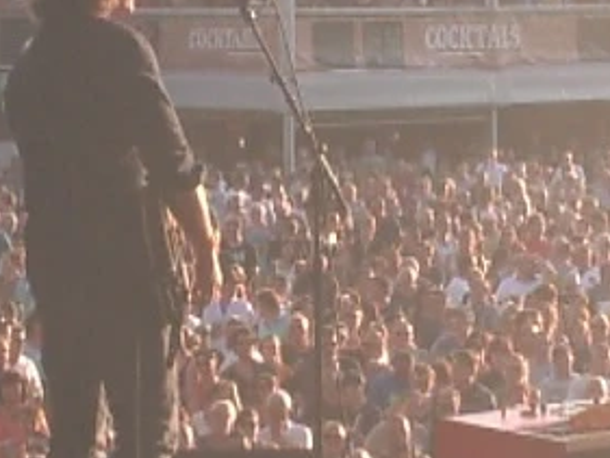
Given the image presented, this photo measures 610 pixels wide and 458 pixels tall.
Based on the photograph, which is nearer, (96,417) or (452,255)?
(96,417)

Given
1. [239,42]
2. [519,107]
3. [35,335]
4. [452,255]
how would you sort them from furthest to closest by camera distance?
[519,107] > [239,42] > [452,255] > [35,335]

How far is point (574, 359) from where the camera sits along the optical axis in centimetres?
1461

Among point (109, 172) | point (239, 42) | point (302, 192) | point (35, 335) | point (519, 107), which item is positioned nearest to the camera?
point (109, 172)

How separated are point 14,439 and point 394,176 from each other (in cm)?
1328

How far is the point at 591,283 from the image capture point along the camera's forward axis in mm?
18115

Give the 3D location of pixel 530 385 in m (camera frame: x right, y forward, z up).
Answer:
(1.01, 13.01, -0.70)

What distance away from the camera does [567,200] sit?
78.5 feet

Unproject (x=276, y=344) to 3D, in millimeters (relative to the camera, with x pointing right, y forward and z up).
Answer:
(-140, 14452, -573)

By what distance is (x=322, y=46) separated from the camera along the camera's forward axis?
3071 cm

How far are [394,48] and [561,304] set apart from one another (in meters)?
15.2

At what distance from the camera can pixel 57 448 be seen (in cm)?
690

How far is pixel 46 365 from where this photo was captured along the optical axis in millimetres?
6843

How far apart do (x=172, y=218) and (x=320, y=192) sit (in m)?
0.82

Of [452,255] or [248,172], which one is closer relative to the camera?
[452,255]

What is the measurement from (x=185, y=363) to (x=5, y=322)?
1022mm

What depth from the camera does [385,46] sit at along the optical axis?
3115 cm

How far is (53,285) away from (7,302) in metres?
10.3

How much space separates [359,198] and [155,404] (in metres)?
16.0

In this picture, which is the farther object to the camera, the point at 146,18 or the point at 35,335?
the point at 146,18

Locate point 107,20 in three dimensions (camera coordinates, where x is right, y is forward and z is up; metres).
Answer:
(-0.45, 6.70, 0.48)

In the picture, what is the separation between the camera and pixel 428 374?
13377mm

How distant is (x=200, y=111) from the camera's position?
32.2 m
